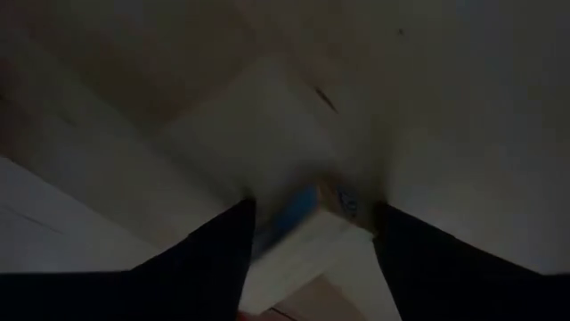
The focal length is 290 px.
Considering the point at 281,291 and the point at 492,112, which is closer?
the point at 492,112

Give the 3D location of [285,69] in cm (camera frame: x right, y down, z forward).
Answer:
(0.0, -2.3, 7.2)

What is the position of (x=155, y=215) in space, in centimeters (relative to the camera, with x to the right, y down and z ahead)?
(-5.0, 2.0, 11.0)

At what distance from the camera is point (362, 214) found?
9.4 cm

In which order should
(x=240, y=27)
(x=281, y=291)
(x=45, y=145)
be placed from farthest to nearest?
(x=281, y=291), (x=45, y=145), (x=240, y=27)

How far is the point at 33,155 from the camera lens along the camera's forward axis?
0.092m

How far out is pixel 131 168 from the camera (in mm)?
95

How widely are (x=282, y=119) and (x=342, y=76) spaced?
0.020 metres

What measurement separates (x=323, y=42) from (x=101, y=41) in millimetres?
53

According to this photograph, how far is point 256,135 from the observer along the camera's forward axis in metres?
0.085

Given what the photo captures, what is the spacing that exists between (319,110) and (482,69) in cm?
4.1

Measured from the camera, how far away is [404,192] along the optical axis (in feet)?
0.321

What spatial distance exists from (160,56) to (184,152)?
3.0 cm

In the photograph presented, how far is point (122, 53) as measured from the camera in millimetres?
71

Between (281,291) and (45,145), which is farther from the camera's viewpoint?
(281,291)

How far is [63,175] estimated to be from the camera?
0.098m

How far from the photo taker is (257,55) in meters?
0.070

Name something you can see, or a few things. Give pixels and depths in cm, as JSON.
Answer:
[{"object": "pale wooden bar", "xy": [307, 234], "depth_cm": 9.0}]
